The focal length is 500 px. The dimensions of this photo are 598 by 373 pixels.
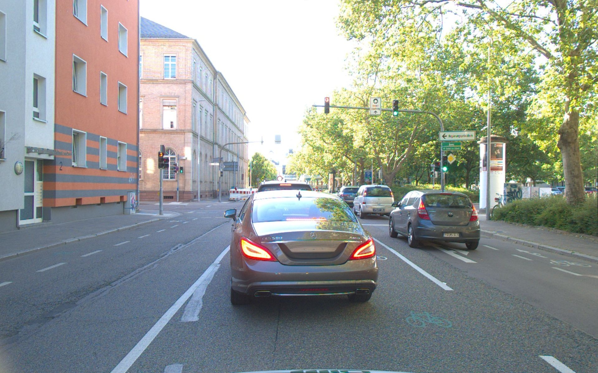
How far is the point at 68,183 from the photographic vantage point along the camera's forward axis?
61.4 feet

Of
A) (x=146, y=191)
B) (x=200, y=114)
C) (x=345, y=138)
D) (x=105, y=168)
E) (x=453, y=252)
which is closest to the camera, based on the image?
(x=453, y=252)

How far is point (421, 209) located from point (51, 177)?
42.7 feet

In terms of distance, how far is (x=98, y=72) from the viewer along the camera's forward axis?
2162 cm

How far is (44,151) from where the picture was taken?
632 inches

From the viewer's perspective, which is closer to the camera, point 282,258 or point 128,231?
point 282,258

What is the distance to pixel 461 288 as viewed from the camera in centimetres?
754

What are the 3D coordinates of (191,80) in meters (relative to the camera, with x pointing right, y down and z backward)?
(-9.91, -8.66, -44.15)

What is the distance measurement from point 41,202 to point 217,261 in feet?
34.7

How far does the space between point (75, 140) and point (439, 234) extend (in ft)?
50.0

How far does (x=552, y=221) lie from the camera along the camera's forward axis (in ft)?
57.3

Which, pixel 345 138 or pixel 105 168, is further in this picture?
pixel 345 138

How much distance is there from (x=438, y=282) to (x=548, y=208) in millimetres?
11874

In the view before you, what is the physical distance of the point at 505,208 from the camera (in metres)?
21.4

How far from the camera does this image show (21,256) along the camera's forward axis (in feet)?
36.9

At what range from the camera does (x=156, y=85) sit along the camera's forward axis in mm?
44087

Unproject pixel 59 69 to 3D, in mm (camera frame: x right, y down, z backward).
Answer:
(-8751, -3903, -18009)

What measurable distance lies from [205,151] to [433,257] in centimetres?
4265

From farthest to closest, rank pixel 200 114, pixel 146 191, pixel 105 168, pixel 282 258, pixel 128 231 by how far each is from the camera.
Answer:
1. pixel 200 114
2. pixel 146 191
3. pixel 105 168
4. pixel 128 231
5. pixel 282 258

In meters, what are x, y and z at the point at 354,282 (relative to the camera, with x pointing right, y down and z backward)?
(0.57, 1.07, -5.67)

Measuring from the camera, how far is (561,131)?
17.3 m

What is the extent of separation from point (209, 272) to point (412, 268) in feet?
12.3

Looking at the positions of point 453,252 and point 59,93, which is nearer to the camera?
point 453,252
